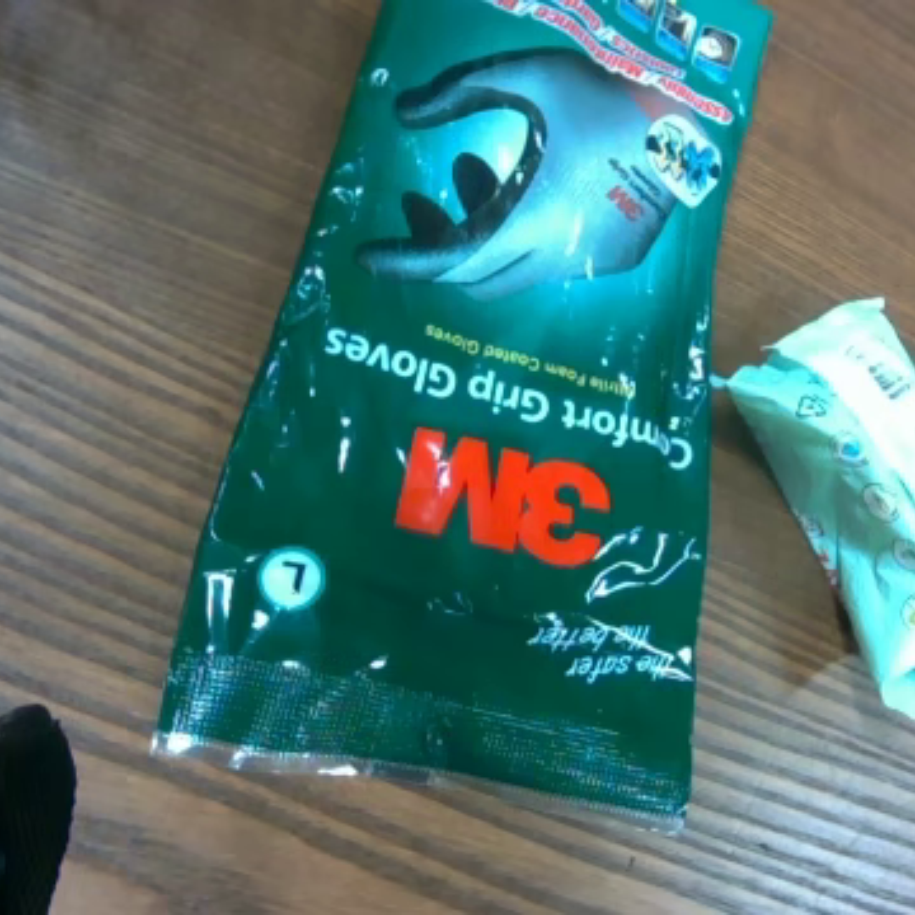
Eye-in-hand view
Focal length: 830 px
The along-axis distance from the fingertips to the green glove pack at pixel x=440, y=626 works out to 102mm.
The separation between the fingertips and the pale green packet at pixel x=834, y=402 measures 192mm.
The side offset from the fingertips to the green glove pack at pixel x=440, y=626 works out to 24mm to the left.
